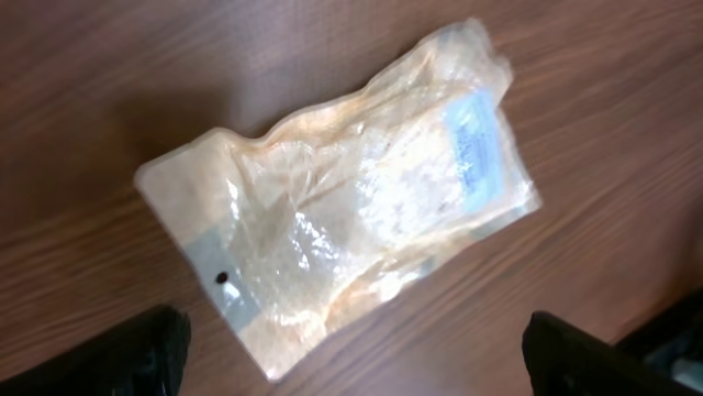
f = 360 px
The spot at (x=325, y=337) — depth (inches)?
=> 10.1 in
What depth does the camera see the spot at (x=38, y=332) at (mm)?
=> 210 mm
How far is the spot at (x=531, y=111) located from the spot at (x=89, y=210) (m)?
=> 0.307 m
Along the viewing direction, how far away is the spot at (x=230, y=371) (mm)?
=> 258 mm
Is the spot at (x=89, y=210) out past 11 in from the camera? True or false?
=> false
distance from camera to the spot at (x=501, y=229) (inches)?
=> 11.8 in
